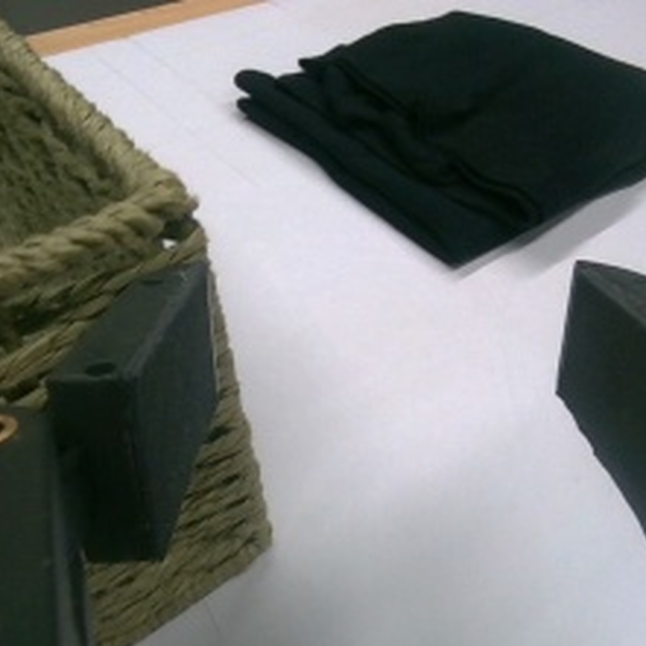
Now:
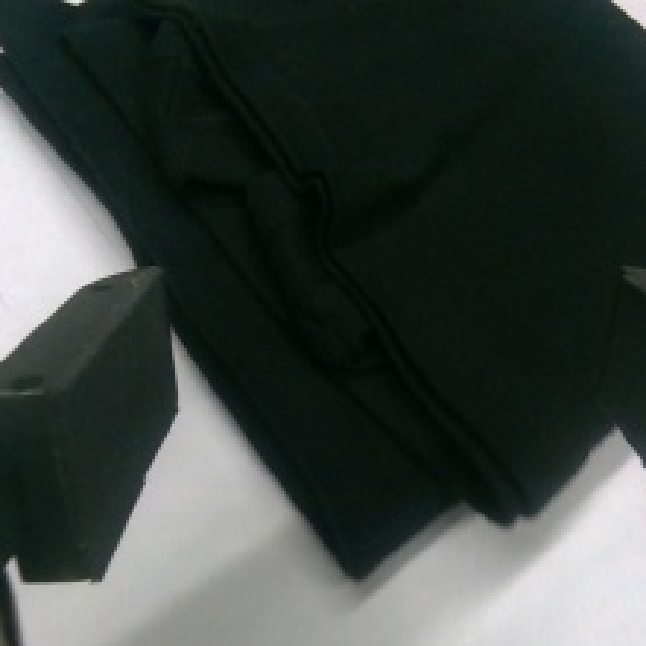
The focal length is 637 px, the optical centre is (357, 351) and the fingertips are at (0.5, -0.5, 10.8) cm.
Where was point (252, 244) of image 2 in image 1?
[384, 143]
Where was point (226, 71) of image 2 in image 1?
[363, 76]
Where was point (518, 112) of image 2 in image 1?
[519, 86]
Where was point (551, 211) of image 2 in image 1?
[545, 120]
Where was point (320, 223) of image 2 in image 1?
[418, 126]
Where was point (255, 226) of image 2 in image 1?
[385, 134]
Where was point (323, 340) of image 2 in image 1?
[425, 167]
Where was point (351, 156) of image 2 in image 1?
[431, 101]
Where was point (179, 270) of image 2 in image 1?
[349, 157]
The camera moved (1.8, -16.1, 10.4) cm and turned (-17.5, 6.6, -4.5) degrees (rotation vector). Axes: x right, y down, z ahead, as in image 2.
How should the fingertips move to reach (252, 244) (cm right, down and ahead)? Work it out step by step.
In image 1: (384, 143)
Lens distortion: small
Corrected for the turn = (384, 143) rotated by (17.5, -6.6, 4.5) degrees = (336, -104)
Shift in y = -104 - 244 = -348 px
Pixels from centre = -104 - 351 = -455 px
Depth = (focal length · move down - pixels from centre · move ahead) / shift = (637 · (-16.1) - (-455) · 10.4) / (-348) = (-10255.7 - (-4732)) / (-348) = -5523.7 / (-348) = 15.9 cm
Right of the camera = (x - centre x) · depth / focal length = (252 - 357) · 15.9 / 637 = -2.6 cm
Down from the camera = (y - centre y) · depth / focal length = (244 - 351) · 15.9 / 637 = -2.7 cm
From the fingertips = (right, down, depth) - fingertips = (-2.6, -2.7, 15.9) - (0.5, -0.5, 10.8) = (-3.1, -2.2, 5.1) cm
Between the fingers? no
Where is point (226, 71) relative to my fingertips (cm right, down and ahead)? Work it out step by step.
In image 1: (363, 76)
Lens distortion: small
Corrected for the turn = (363, 76) rotated by (17.5, -6.6, 4.5) degrees = (317, -203)
Shift in y = -203 - 71 = -274 px
Pixels from centre = -203 - 351 = -554 px
Depth = (focal length · move down - pixels from centre · move ahead) / shift = (637 · (-16.1) - (-554) · 10.4) / (-274) = (-10255.7 - (-5761.6)) / (-274) = -4494.1 / (-274) = 16.4 cm
Right of the camera = (x - centre x) · depth / focal length = (226 - 357) · 16.4 / 637 = -3.4 cm
Down from the camera = (y - centre y) · depth / focal length = (71 - 351) · 16.4 / 637 = -7.2 cm
From the fingertips = (right, down, depth) - fingertips = (-3.4, -7.2, 16.4) - (0.5, -0.5, 10.8) = (-3.9, -6.7, 5.6) cm
Between the fingers? no
